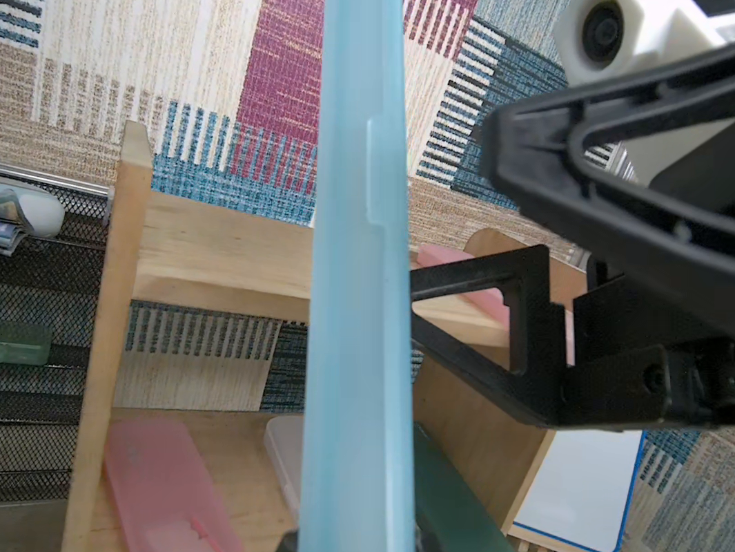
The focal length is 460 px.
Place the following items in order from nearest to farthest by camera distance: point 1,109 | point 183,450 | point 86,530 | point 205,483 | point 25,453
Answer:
point 86,530 < point 205,483 < point 183,450 < point 1,109 < point 25,453

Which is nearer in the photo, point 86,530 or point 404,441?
point 404,441

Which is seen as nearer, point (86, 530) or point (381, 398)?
point (381, 398)

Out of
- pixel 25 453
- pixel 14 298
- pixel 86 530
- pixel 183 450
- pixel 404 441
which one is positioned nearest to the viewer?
pixel 404 441

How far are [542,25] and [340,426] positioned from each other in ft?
2.483

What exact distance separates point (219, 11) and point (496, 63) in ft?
1.273

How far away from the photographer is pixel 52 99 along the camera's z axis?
1.558 ft

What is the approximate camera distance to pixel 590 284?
17.2 cm

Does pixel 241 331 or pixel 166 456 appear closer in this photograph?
pixel 166 456

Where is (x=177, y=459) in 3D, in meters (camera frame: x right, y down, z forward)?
(-0.167, 0.151, 0.398)

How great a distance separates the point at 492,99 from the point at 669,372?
0.643m

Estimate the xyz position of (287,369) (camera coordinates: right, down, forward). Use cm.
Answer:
(-13.0, 14.2, 73.6)

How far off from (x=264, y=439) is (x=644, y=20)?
46.4cm

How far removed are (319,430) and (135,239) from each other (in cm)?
18.4

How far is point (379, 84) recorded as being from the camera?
10.5 centimetres

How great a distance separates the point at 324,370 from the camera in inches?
3.42

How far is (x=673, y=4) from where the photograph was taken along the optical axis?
0.456 ft

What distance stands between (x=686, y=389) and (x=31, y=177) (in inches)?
22.77

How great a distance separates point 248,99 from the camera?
55.9 centimetres

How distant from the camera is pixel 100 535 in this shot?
329mm

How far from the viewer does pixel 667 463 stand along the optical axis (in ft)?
2.465

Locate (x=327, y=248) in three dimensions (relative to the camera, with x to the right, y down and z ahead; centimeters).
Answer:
(-0.8, -0.5, 9.4)

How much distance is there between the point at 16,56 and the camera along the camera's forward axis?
17.67 inches
